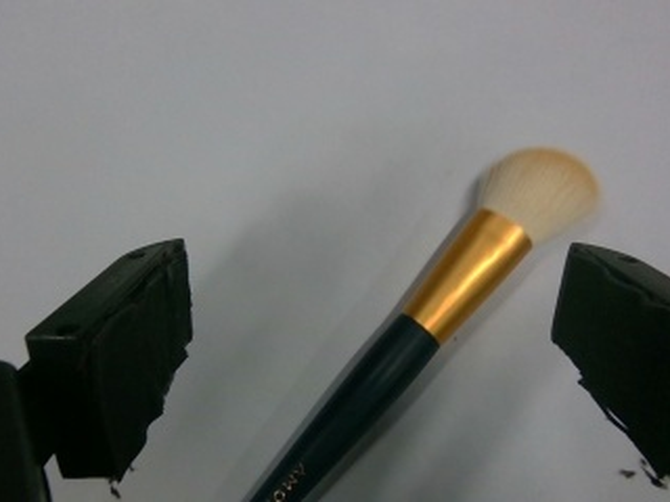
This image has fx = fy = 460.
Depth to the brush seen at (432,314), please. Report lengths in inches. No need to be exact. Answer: Close to 6 in.
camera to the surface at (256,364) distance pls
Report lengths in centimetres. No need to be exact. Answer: Roughly 16 cm from the viewpoint.
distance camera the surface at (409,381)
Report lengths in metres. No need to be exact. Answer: Close to 0.14 m.
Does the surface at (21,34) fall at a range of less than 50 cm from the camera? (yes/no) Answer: yes
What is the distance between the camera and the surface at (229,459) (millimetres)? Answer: 151 mm from the camera.
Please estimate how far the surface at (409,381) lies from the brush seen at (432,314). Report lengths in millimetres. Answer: 22 mm or so.
